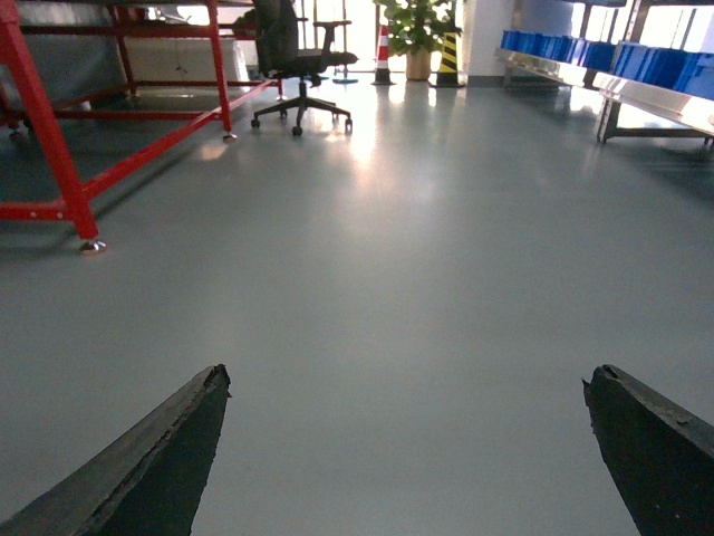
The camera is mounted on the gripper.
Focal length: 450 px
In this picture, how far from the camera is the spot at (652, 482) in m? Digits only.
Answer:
0.08
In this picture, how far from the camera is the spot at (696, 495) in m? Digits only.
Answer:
0.07
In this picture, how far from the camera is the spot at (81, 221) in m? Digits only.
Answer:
1.38
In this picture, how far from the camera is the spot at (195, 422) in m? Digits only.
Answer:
0.08
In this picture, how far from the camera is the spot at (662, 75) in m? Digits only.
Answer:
1.95
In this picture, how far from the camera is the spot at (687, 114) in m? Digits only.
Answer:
1.73
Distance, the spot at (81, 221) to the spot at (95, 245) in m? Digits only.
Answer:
0.09
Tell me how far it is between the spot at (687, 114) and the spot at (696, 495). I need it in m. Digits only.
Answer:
2.17
